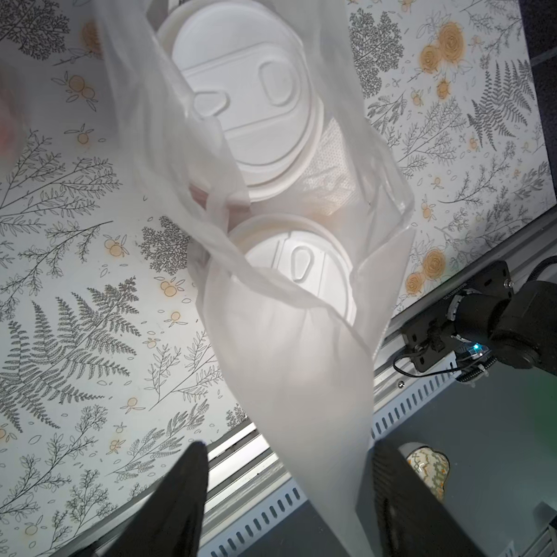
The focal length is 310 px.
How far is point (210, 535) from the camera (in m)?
0.353
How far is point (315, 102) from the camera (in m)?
0.159
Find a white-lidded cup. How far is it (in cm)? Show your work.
Pixel: (233, 49)
Opposite edges: (201, 114), (305, 60)
Apparent size = √((305 − 201)² + (114 − 60)²) = 117 px
Physical size ≈ 5.7 cm
Distance = focal length × physical size / apparent size = 310 × 5.7 / 117 = 15.1 cm
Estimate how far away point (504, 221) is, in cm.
46.5
